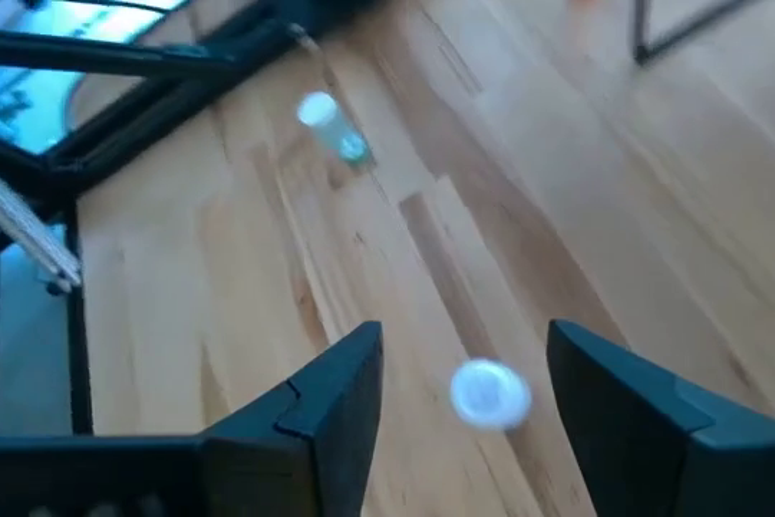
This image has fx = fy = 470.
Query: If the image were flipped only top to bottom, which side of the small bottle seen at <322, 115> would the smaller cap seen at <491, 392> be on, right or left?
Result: Right.
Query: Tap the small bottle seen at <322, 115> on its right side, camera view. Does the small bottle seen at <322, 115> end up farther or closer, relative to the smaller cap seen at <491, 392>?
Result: Farther.
